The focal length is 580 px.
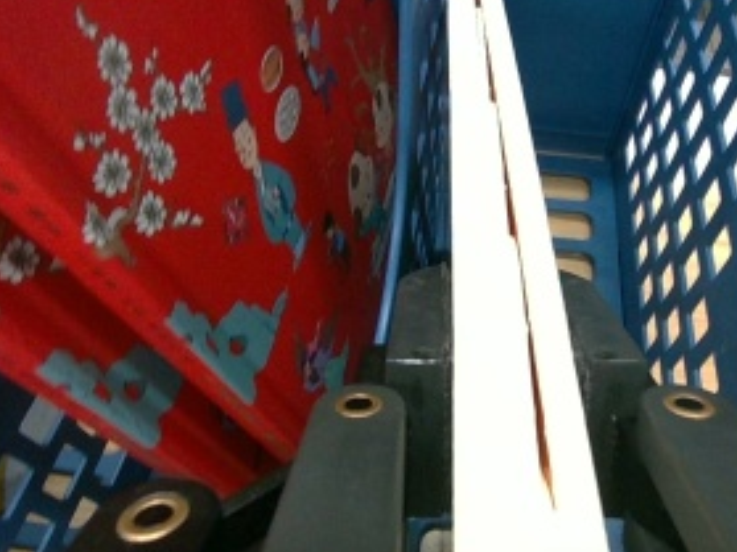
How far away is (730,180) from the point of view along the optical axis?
13.7 cm

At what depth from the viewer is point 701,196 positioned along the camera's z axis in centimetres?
15.6

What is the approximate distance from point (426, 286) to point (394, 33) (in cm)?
17.1

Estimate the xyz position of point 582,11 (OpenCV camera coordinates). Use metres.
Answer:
(0.086, -0.107, 0.221)

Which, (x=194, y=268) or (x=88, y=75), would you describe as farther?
(x=194, y=268)

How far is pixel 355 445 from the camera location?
0.065 m

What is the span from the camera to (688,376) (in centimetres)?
15.0

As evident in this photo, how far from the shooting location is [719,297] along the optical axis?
135mm

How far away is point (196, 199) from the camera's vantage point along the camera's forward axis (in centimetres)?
11.5

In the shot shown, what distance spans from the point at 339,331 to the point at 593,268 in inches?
4.67

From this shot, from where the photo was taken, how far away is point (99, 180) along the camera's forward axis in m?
0.093

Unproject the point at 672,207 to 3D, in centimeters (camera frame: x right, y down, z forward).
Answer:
(10.2, -2.3, 18.0)

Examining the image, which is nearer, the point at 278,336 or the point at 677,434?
the point at 677,434

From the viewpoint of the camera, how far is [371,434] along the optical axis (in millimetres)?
66

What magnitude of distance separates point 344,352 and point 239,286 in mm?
65

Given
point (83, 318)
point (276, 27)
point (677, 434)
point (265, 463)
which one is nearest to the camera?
point (677, 434)

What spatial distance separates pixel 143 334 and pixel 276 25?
80mm

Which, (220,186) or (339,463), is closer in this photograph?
(339,463)

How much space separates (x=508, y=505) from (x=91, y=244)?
71 mm

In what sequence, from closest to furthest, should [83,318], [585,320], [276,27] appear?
[585,320] → [83,318] → [276,27]

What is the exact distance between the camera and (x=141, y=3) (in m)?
0.100

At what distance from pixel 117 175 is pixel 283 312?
6.1cm

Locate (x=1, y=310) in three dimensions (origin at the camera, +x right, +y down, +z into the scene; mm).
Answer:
(-56, 5, 96)
